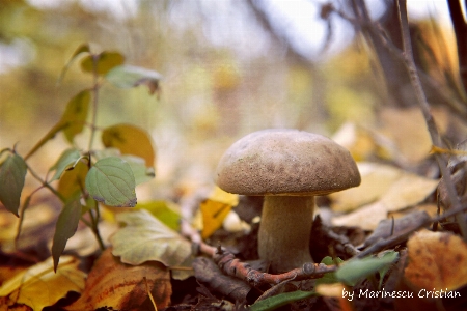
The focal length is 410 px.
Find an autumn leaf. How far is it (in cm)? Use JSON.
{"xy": [149, 242], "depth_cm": 24.7}
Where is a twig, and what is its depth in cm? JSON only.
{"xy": [265, 277], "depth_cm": 20.0}
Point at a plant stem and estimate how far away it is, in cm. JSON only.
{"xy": [94, 100], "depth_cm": 25.7}
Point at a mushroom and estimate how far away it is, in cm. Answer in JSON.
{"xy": [285, 186], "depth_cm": 20.3}
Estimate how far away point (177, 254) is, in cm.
24.5
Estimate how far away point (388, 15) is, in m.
0.320
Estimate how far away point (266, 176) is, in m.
0.206
